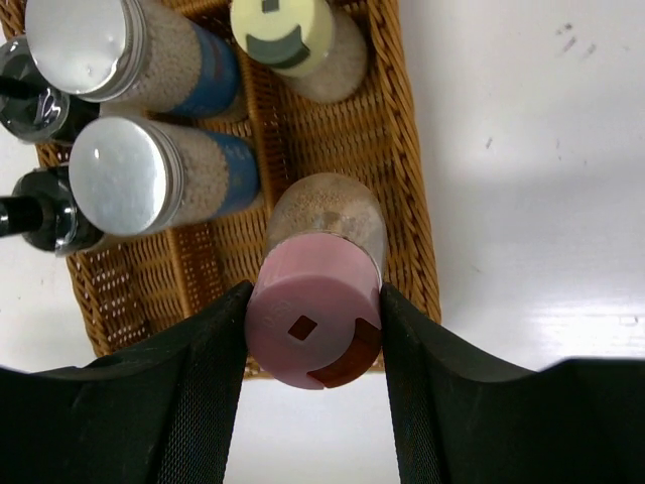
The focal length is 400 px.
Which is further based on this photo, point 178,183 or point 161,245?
point 161,245

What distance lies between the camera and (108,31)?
176mm

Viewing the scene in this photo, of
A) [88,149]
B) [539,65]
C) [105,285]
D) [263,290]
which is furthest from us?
[105,285]

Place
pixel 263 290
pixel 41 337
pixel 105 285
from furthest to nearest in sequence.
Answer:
pixel 41 337, pixel 105 285, pixel 263 290

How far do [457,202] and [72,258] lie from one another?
31.7 centimetres

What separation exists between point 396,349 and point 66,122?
246 mm

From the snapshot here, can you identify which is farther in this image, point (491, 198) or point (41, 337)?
point (41, 337)

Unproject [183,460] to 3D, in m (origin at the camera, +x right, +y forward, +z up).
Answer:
(-0.031, 0.084, -0.047)

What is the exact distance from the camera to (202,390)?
0.094 meters

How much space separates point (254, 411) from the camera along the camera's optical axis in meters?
0.385

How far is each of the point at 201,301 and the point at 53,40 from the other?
7.98 inches

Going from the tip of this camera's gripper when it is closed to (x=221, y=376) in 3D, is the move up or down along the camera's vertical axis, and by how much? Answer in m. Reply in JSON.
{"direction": "down", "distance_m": 0.019}

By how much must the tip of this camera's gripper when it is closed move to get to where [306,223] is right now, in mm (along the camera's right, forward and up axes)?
(-4, 9, 25)

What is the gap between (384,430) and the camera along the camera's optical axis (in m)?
0.356

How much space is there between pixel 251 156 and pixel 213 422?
0.660 feet

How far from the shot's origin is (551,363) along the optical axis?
31.0cm

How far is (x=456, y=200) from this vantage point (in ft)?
0.997

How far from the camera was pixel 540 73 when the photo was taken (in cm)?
27.5

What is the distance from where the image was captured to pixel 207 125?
0.332 meters

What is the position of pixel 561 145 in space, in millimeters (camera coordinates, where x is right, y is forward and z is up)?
(165, 280, 67)

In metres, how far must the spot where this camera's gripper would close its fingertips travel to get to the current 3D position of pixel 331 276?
0.030

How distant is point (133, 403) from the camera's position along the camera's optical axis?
0.205ft

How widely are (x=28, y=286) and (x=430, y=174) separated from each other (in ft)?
1.423

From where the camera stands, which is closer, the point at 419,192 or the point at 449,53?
the point at 419,192

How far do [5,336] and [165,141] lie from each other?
1.374 feet

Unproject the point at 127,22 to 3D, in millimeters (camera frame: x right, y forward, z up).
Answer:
(-92, 176, 97)

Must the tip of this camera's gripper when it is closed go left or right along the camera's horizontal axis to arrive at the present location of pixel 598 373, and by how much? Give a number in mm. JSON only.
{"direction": "right", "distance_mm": 29}
